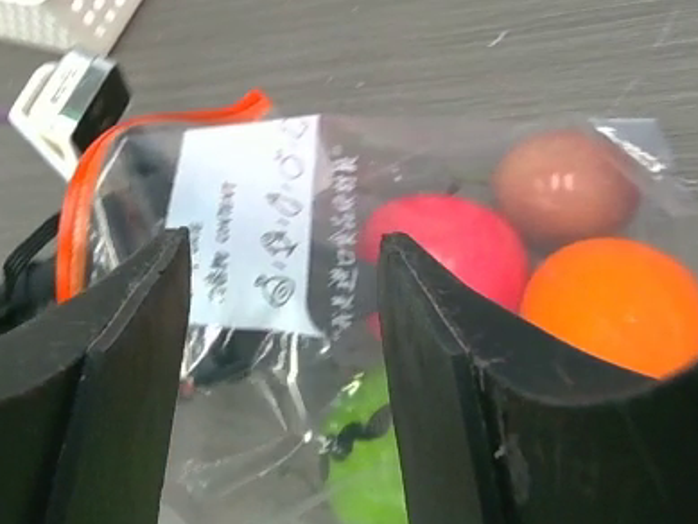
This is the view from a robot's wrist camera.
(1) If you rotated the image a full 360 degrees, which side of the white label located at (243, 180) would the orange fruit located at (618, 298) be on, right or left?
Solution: right
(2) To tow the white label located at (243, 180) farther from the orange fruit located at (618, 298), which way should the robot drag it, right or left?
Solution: left
